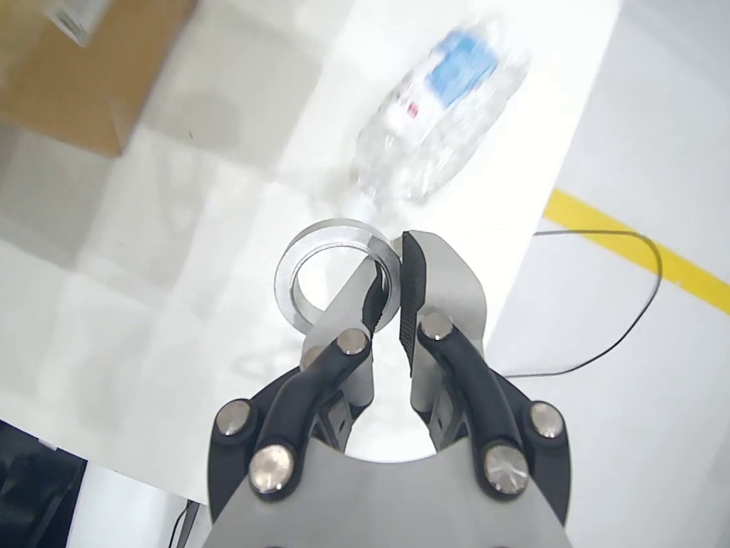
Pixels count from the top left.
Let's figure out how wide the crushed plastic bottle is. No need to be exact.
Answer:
roughly 3 inches
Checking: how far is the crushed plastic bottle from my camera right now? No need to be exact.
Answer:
Depth: 9 inches.
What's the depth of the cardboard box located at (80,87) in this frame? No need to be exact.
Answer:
Close to 7 inches.
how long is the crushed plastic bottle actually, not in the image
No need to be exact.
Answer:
6 inches or so.
